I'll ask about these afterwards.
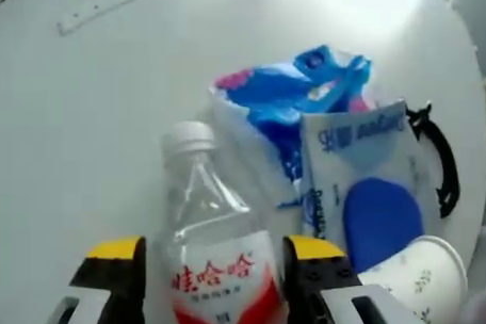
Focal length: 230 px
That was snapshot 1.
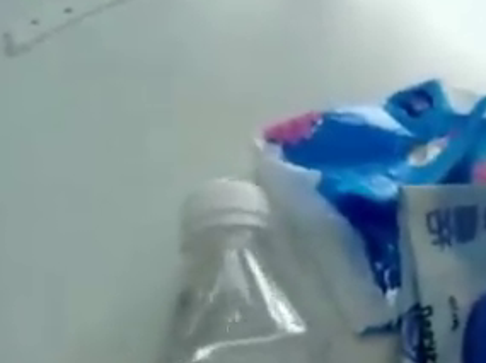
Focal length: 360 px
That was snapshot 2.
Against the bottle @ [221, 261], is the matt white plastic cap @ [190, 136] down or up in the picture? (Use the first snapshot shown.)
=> up
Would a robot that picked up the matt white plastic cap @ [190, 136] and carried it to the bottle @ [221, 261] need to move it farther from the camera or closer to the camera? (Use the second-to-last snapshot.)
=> closer
